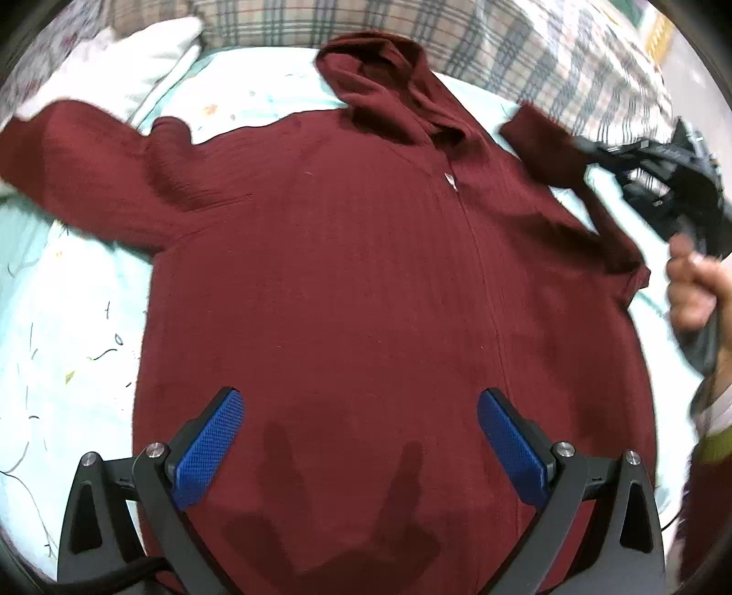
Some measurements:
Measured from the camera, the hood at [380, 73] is 31.6 centimeters away.
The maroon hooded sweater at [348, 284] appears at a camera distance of 18.8 centimeters.
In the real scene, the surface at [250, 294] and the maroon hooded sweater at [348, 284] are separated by 6.5 centimeters, point to point.
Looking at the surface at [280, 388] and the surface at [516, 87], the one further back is the surface at [516, 87].
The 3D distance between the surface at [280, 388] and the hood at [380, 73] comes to 43.5 centimeters.
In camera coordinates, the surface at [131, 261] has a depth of 16.4 centimeters.
